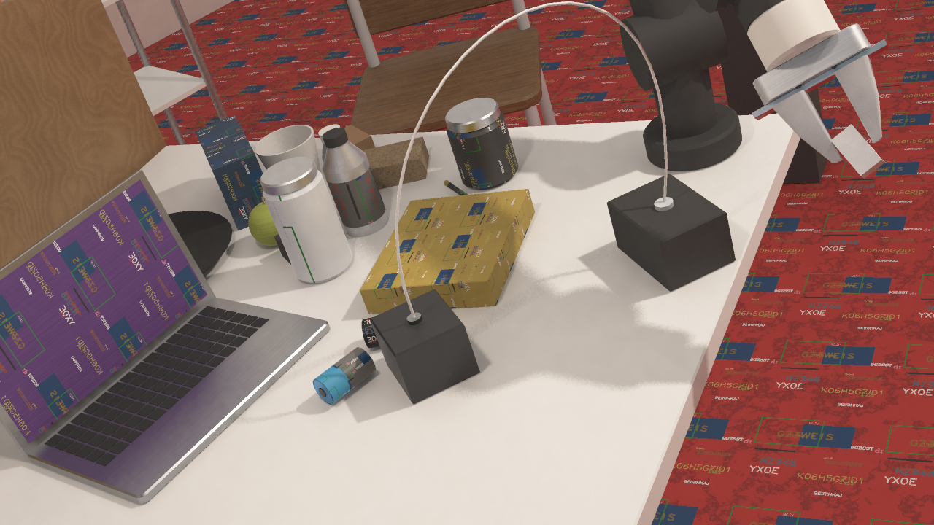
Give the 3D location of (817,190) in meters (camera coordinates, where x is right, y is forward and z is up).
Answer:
(0.817, 2.909, 0.168)

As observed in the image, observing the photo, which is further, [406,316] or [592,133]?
[592,133]

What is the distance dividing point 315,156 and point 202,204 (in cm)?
20.4

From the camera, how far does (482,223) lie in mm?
1486

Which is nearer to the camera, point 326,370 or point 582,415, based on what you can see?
point 582,415

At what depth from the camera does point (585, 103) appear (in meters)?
3.632

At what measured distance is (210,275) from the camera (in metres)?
1.639

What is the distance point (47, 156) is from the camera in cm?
185.1

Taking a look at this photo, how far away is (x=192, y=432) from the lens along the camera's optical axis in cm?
132.8

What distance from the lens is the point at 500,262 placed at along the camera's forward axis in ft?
4.654

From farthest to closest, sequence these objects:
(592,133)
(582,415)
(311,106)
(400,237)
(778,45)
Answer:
(311,106), (592,133), (400,237), (582,415), (778,45)

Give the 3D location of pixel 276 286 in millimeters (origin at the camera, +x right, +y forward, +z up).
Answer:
(-240, 1567, -31)

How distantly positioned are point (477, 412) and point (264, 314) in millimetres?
366

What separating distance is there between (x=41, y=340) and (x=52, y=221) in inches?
20.06

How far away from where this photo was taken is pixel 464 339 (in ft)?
4.172

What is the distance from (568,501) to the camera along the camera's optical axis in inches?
43.43

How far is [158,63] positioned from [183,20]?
8.661 feet

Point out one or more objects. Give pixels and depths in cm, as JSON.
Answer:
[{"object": "box", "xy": [452, 250], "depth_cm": 145.2}, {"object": "jar", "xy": [306, 219], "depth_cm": 149.3}]
